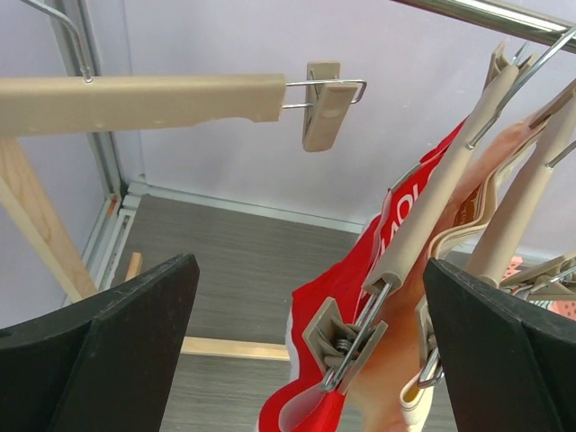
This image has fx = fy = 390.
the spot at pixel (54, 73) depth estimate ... 18 in
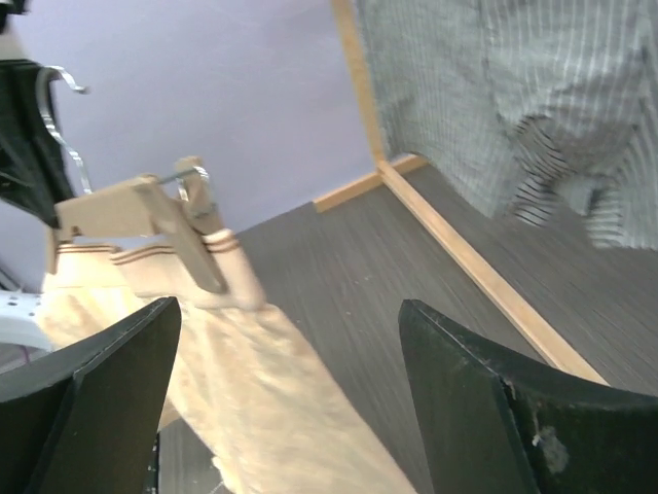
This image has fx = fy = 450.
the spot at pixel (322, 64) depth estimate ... 30 in
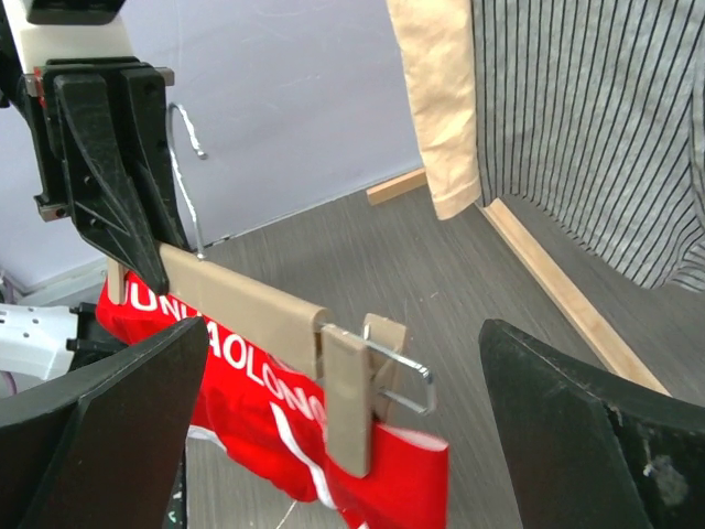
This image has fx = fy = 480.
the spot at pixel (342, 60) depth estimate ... 27 in
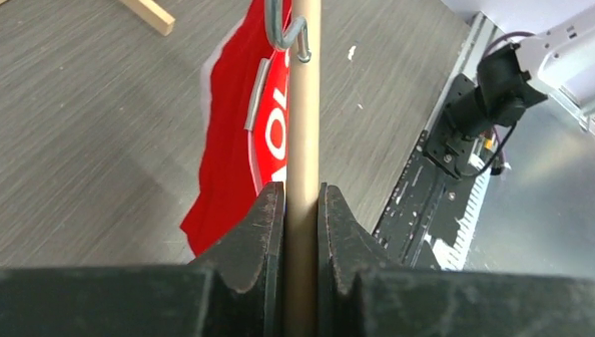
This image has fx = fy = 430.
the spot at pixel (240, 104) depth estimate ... 8 in
